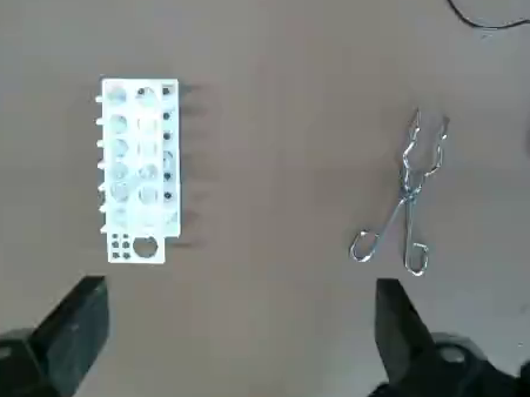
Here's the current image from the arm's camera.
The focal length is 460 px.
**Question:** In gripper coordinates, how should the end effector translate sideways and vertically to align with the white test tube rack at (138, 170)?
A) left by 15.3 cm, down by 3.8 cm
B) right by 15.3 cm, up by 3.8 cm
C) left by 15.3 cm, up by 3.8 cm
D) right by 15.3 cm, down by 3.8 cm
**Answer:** A)

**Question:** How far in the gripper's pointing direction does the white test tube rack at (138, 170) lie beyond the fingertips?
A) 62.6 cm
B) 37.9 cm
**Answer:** B)

